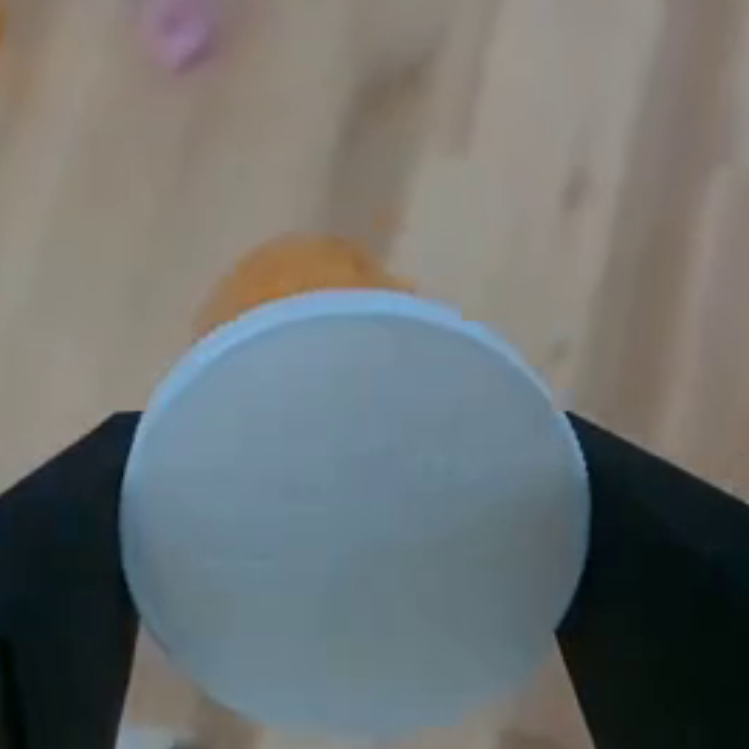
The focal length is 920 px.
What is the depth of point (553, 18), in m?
0.443
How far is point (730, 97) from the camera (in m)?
0.430
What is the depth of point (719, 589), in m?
0.067
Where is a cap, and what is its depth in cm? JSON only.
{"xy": [353, 527], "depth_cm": 8.5}
